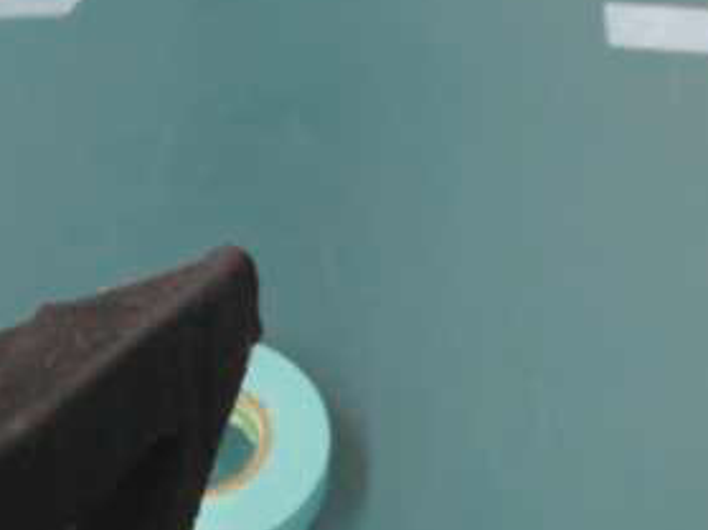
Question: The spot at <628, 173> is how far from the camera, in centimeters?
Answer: 40.9

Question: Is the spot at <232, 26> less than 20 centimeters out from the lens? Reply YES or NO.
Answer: NO.

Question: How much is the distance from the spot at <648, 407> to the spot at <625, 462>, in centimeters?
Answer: 1.6

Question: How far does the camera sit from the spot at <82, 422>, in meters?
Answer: 0.111

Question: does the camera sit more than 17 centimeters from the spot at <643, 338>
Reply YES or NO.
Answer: YES.

